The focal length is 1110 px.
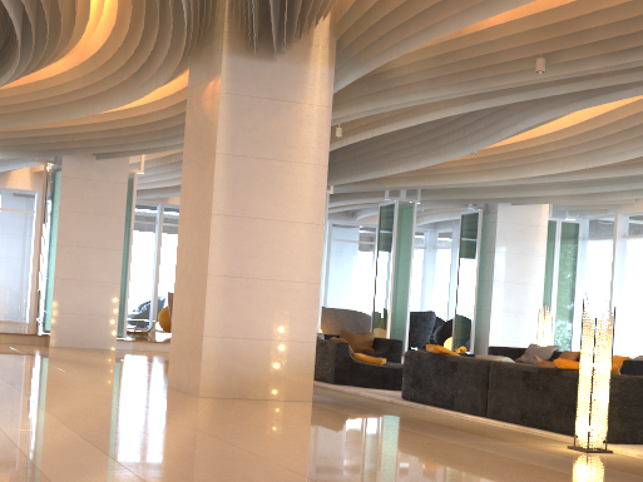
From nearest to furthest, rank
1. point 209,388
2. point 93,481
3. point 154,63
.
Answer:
point 93,481
point 209,388
point 154,63

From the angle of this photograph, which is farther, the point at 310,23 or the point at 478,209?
the point at 478,209

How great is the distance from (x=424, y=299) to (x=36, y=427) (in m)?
24.4

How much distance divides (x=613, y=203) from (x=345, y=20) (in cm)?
1379

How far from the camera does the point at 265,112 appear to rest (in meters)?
11.6

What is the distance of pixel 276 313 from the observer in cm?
1155

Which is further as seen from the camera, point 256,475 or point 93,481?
point 256,475

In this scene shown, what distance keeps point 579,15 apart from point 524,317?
46.2 ft

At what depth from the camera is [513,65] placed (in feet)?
38.8

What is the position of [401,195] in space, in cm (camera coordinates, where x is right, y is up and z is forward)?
(166, 93, 2344)

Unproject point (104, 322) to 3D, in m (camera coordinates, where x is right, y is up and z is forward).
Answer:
(-4.04, -1.51, 20.43)

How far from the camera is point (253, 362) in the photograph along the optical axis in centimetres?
1143

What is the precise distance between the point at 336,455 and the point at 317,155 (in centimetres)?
500

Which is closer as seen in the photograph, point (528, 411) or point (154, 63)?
point (528, 411)

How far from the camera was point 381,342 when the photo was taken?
63.2 ft

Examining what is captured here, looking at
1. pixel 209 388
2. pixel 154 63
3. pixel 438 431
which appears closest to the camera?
pixel 438 431

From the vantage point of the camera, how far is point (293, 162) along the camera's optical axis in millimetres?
11686

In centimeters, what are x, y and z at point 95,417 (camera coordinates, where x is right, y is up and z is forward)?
(-177, -138, 856)

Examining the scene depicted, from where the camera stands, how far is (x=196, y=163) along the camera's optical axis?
12.0 metres

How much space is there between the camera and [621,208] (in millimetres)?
23963

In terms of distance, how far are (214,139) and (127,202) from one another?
1034cm

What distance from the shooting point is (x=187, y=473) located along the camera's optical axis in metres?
6.04

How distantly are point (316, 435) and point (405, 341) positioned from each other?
48.5ft
